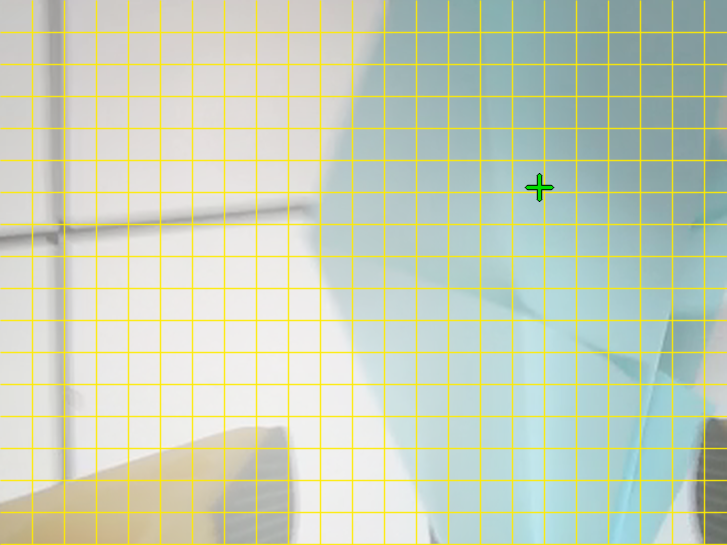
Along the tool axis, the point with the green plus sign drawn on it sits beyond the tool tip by 9.8 cm.
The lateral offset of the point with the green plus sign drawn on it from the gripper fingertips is 1.2 cm to the right.
